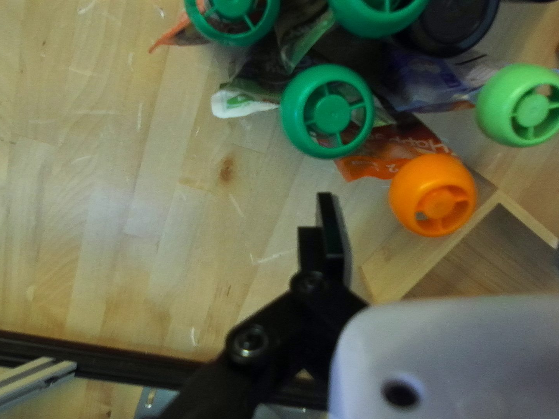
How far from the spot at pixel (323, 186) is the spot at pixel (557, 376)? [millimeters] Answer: 261 mm
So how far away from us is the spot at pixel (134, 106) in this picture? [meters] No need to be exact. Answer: 0.28 m
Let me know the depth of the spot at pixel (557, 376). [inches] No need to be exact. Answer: 3 in
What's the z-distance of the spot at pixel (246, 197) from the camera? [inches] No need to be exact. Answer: 13 in
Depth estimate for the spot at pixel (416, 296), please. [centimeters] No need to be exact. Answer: 38 cm
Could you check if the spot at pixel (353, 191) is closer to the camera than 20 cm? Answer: no
